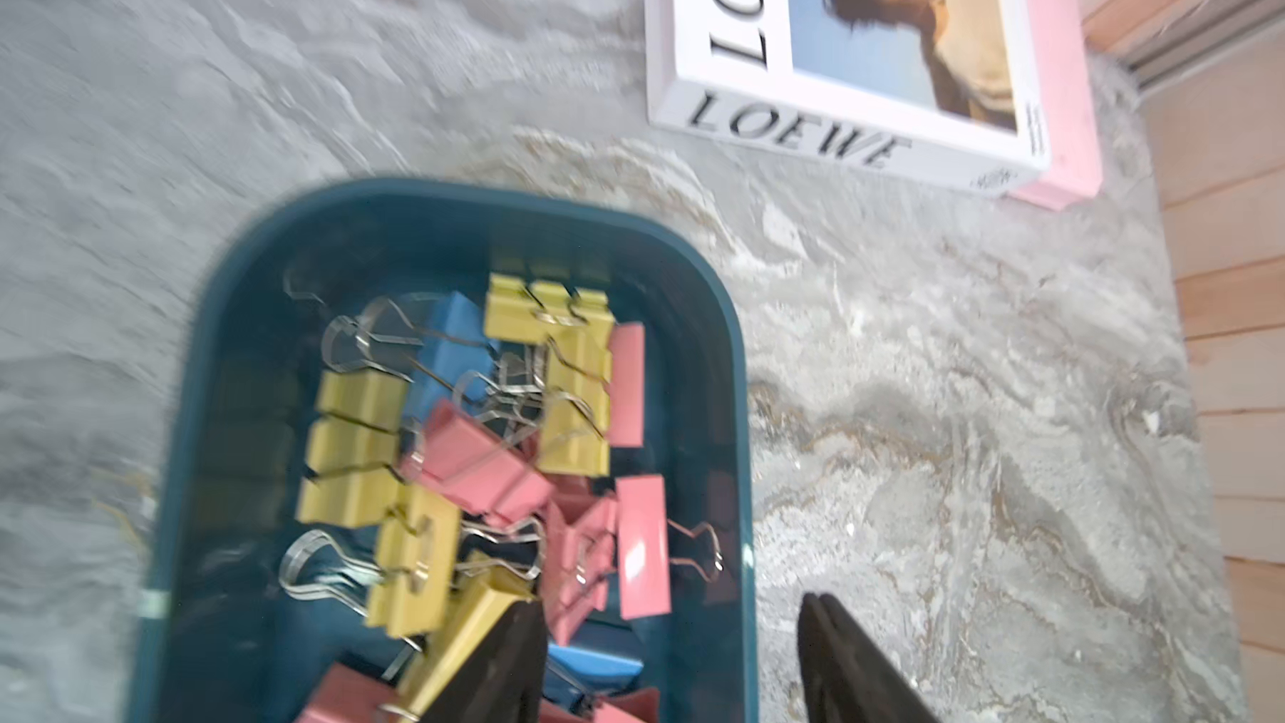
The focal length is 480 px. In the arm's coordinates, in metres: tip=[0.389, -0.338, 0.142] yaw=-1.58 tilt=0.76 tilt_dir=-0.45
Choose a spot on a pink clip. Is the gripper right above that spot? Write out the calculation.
Pink clip: at (629, 333)
Where the gripper would land: (576, 534)
Offset right in the image ≈ 0.020 m
Offset up in the image ≈ 0.076 m
Image right, in the arm's axes = (cos(yaw), sin(yaw)) = (cos(-1.58), sin(-1.58)) = (-0.009, -1.000)
Image up, in the arm's axes = (-sin(yaw), cos(yaw)) = (1.000, -0.009)
Move = offset right * image right + offset up * image up = 0.020 * (-0.009, -1.000) + 0.076 * (1.000, -0.009) = (0.076, -0.021) m
Goal = tip + move = (0.389, -0.338) + (0.076, -0.021) = (0.465, -0.359) m
Distance to move = sqrt(0.076^2 + (-0.021)^2) = 0.079 m
Lined up (within 0.02 m)? 0.079 >= 0.02, so no
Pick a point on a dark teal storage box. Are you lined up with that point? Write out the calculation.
Dark teal storage box: at (239, 647)
Where the gripper would land: (576, 534)
Offset right in the image ≈ -0.102 m
Offset up in the image ≈ -0.025 m
Image right, in the arm's axes = (cos(yaw), sin(yaw)) = (cos(-1.58), sin(-1.58)) = (-0.009, -1.000)
Image up, in the arm's axes = (-sin(yaw), cos(yaw)) = (1.000, -0.009)
Move = offset right * image right + offset up * image up = -0.102 * (-0.009, -1.000) + (-0.025) * (1.000, -0.009) = (-0.024, 0.102) m
Goal = tip + move = (0.389, -0.338) + (-0.024, 0.102) = (0.365, -0.236) m
Distance to move = sqrt((-0.024)^2 + 0.102^2) = 0.105 m
Lined up (within 0.02 m)? 0.105 >= 0.02, so no
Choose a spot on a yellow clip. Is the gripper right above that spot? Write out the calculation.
Yellow clip: at (420, 532)
Where the gripper would land: (576, 534)
Offset right in the image ≈ -0.055 m
Offset up in the image ≈ 0.003 m
Image right, in the arm's axes = (cos(yaw), sin(yaw)) = (cos(-1.58), sin(-1.58)) = (-0.009, -1.000)
Image up, in the arm's axes = (-sin(yaw), cos(yaw)) = (1.000, -0.009)
Move = offset right * image right + offset up * image up = -0.055 * (-0.009, -1.000) + 0.003 * (1.000, -0.009) = (0.003, 0.055) m
Goal = tip + move = (0.389, -0.338) + (0.003, 0.055) = (0.392, -0.283) m
Distance to move = sqrt(0.003^2 + 0.055^2) = 0.055 m
Lined up (within 0.02 m)? 0.055 >= 0.02, so no
